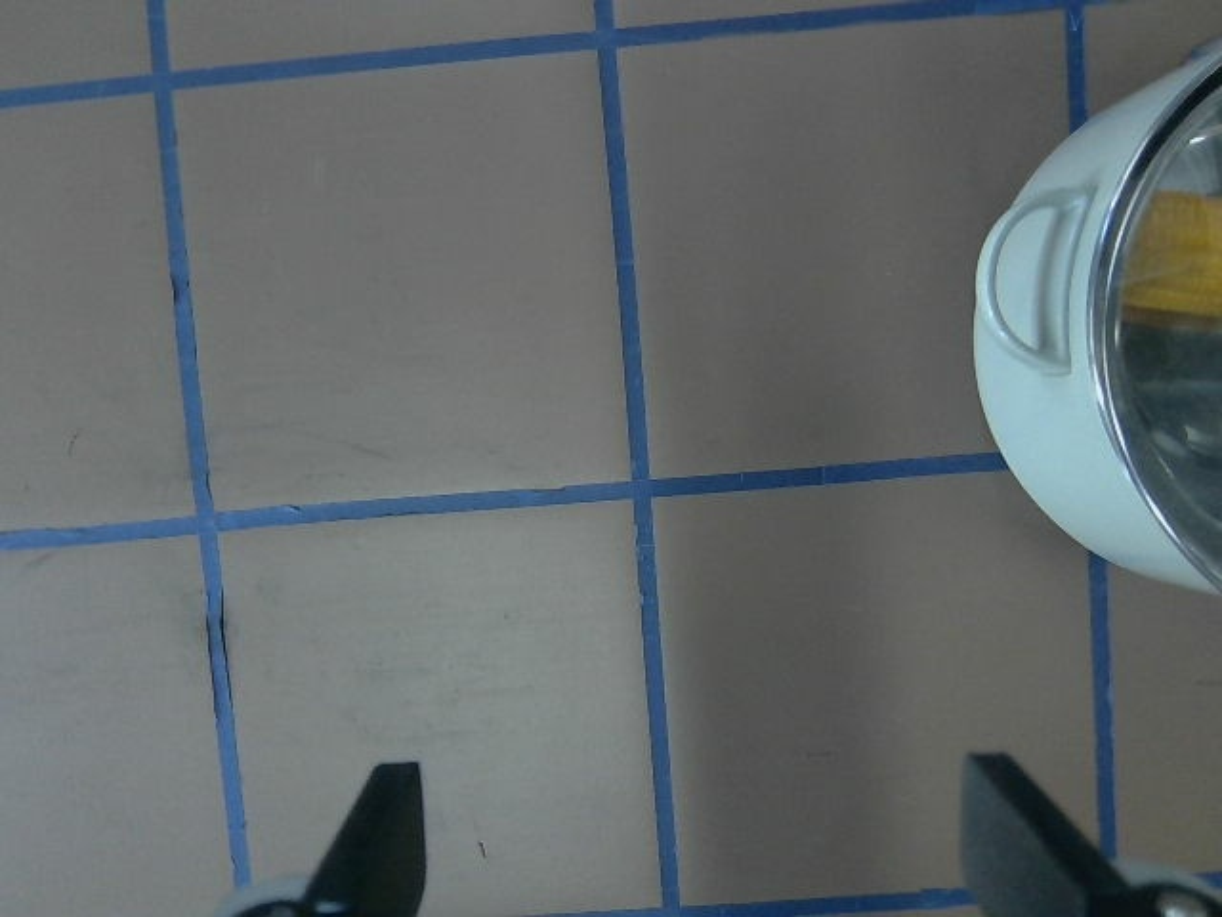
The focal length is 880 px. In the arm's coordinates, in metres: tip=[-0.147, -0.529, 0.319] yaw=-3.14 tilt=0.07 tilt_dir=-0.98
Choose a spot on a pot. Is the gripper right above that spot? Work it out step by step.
Pot: pixel (1043, 384)
Where the gripper would land: (663, 542)
Error right in the image ≈ 0.156 m
Error up in the image ≈ 0.079 m
Image right, in the arm's axes = (cos(yaw), sin(yaw)) = (cos(-3.14), sin(-3.14)) = (-1.000, -0.002)
Image up, in the arm's axes = (-sin(yaw), cos(yaw)) = (0.002, -1.000)
Move = error right · image right + error up · image up = 0.156 · (-1.000, -0.002) + 0.079 · (0.002, -1.000) = (-0.156, -0.079) m
Goal = tip + move = (-0.147, -0.529) + (-0.156, -0.079) = (-0.303, -0.608) m
Distance to move = √((-0.156)² + (-0.079)²) = 0.175 m
Lined up (within 0.02 m)? 0.175 ≥ 0.02, so no
